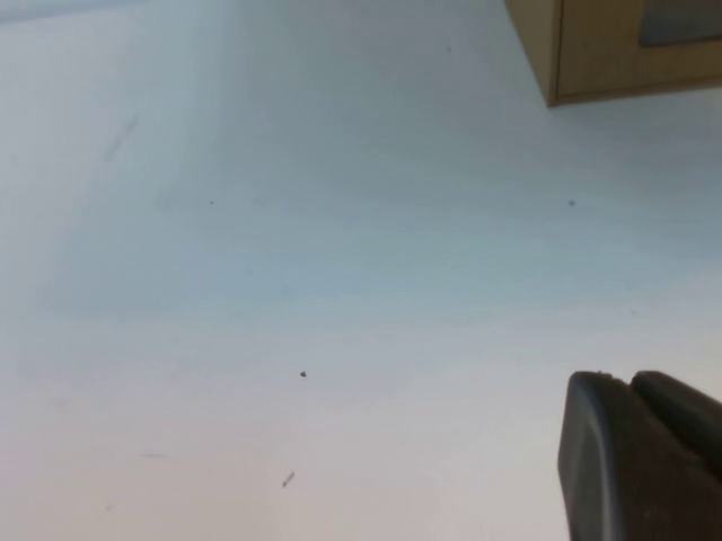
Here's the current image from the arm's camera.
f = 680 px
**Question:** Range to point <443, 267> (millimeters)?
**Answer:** 272 mm

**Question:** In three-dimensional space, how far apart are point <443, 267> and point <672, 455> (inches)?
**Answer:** 7.3 in

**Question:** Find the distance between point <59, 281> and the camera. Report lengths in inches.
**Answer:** 12.4 in

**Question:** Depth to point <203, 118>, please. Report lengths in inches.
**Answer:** 16.2 in

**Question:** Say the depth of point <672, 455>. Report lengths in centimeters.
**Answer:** 8.9 cm

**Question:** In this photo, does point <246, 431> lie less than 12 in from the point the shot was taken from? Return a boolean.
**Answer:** true

